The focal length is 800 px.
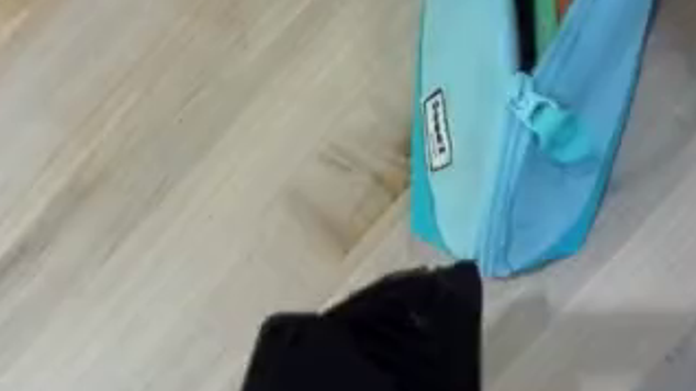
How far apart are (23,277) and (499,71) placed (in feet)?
0.918

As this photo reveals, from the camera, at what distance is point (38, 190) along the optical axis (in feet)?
1.462

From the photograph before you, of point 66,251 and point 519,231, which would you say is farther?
point 66,251

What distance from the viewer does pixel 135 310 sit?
411mm

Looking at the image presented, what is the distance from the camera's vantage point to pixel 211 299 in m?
0.398

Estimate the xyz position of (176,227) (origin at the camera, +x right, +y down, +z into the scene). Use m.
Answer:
(-0.082, 0.016, 0.414)

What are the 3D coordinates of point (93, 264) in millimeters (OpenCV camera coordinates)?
(-124, 35, 425)

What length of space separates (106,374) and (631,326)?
0.824 feet

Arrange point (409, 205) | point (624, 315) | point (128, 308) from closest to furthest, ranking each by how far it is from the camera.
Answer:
point (624, 315) < point (409, 205) < point (128, 308)

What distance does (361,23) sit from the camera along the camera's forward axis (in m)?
0.404

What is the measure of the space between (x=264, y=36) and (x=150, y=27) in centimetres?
6.5

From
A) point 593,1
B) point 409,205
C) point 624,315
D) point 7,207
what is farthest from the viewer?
point 7,207

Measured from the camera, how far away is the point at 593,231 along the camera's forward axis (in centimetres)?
34.2

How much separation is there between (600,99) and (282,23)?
0.611 ft

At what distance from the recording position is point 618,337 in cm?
32.9

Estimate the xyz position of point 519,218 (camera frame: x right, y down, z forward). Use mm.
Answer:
(64, 9, 293)

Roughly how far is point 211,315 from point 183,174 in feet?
0.239

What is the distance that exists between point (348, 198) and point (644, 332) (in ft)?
0.494

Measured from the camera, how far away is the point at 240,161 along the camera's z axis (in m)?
0.410

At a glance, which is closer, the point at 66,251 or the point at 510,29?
the point at 510,29

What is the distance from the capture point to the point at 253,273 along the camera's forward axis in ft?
1.293

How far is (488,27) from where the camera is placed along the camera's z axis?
0.950ft

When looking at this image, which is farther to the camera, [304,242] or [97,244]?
[97,244]
